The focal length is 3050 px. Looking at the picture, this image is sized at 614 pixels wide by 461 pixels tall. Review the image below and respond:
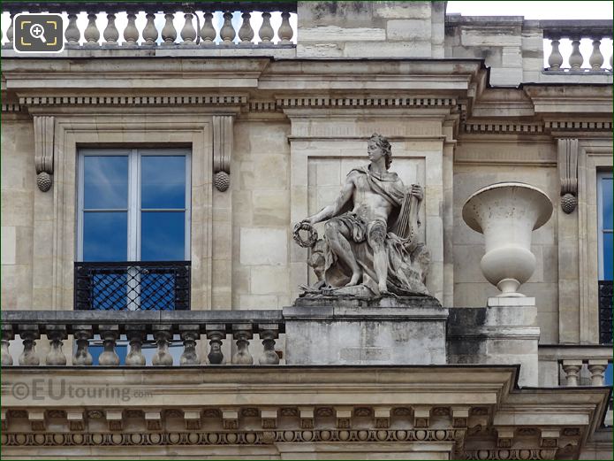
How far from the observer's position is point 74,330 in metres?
29.1

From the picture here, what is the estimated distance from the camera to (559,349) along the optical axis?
30797 millimetres

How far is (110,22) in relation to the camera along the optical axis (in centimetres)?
3250

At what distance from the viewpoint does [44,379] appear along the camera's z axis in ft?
94.6

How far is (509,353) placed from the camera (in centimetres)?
2978

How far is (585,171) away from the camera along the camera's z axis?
32.1m

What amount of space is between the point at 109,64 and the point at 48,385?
4.45 metres

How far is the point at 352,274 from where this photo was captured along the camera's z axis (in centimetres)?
2992

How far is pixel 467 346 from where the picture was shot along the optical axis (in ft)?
97.5

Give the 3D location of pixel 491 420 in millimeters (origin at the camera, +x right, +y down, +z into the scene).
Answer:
(1769, 1820, 29188)

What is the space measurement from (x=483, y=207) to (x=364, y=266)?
1.38m

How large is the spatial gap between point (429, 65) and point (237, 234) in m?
2.67

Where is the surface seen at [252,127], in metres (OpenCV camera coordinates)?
(-0.58, -1.08, 32.12)

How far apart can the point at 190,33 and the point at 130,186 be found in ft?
5.94

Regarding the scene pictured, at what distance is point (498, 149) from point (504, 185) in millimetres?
2398

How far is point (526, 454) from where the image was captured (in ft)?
97.0

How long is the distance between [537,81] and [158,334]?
576 centimetres

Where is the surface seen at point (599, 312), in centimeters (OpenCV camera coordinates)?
(303, 85, 3156)
